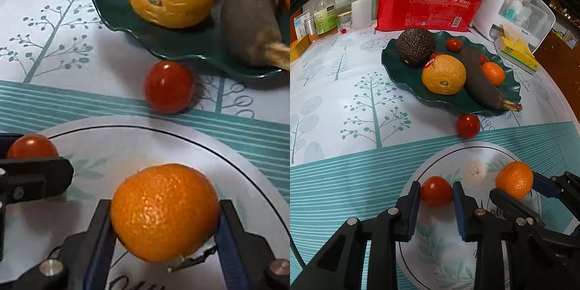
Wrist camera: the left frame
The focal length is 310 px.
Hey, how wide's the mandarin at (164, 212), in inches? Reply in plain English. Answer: A gripper closing on the mandarin at (164, 212) needs an opening of about 1.5 in.
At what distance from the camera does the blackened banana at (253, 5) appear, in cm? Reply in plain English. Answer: From where the picture was taken, the blackened banana at (253, 5) is about 16.4 cm away.
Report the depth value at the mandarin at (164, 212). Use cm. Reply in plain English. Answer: Looking through the camera, the mandarin at (164, 212) is about 9.7 cm away.
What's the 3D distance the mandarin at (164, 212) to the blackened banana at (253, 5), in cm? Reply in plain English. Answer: The blackened banana at (253, 5) lies at a distance from the mandarin at (164, 212) of about 12.8 cm.
